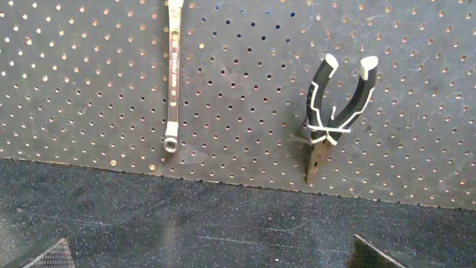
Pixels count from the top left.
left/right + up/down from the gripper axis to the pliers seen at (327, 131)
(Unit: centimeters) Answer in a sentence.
The in-plane displacement from the gripper axis to the pliers seen at (327, 131) amounts to 11.8 cm to the right and 4.5 cm down.
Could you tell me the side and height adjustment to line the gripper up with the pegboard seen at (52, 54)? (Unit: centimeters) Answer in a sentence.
The offset is 19.0 cm to the left and 2.4 cm up.
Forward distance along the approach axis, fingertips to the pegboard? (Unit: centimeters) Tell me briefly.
Roughly 26.0 cm.
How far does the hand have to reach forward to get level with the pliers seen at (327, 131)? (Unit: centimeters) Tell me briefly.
21.6 cm more.
